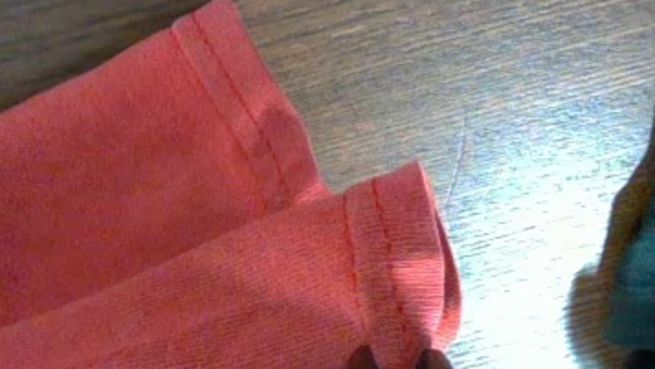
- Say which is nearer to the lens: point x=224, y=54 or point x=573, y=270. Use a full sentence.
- Of point x=224, y=54 and point x=573, y=270, the lower depth value goes to point x=224, y=54.
